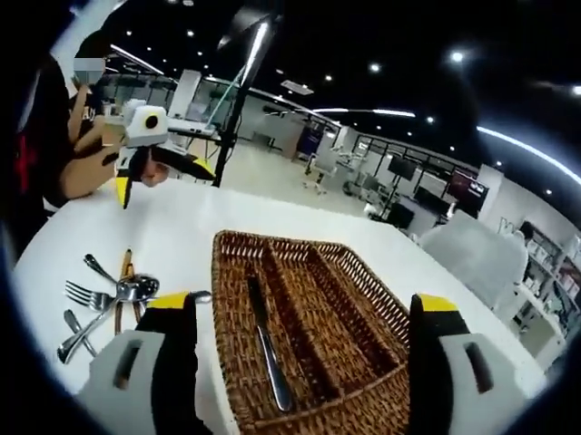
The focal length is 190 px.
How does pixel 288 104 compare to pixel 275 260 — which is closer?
pixel 275 260

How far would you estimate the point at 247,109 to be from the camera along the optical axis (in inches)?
195.05

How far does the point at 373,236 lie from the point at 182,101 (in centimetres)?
592.9

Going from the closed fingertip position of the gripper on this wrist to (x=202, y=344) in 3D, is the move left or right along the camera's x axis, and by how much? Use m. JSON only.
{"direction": "left", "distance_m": 0.114}

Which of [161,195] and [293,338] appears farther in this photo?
[161,195]

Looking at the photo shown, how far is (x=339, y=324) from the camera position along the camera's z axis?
0.754ft

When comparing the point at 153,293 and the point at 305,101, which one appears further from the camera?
the point at 305,101

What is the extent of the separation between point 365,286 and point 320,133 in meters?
5.54

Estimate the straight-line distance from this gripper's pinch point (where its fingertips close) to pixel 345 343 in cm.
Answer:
14.4

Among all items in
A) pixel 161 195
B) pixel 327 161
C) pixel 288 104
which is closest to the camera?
pixel 161 195

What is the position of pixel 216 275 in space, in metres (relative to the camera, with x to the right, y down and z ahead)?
(-0.091, 0.070, 0.185)

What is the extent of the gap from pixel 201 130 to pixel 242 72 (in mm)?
249

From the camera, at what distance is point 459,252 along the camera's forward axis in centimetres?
62.1

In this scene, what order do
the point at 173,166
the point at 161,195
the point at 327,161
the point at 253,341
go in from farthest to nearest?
the point at 327,161
the point at 161,195
the point at 173,166
the point at 253,341

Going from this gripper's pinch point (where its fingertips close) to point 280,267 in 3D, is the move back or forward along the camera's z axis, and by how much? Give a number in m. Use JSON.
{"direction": "forward", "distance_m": 0.119}

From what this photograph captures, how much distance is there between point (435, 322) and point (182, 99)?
617.1 cm

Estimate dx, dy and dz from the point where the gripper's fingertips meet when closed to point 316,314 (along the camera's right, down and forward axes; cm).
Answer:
(1.0, 8.7, 11.1)

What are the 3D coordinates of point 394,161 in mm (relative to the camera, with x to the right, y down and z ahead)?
(1955, -1032, 3590)

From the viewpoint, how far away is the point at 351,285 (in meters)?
0.33

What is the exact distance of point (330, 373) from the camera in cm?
12.2

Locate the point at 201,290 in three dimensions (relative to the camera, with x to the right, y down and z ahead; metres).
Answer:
(-0.130, 0.105, 0.214)

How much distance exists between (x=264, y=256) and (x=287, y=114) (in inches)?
223.58

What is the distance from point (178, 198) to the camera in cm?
40.1

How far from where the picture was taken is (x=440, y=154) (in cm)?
408.5

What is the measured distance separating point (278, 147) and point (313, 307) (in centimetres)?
556.0

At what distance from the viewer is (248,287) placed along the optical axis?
0.24 m

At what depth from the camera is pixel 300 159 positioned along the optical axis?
5520 mm
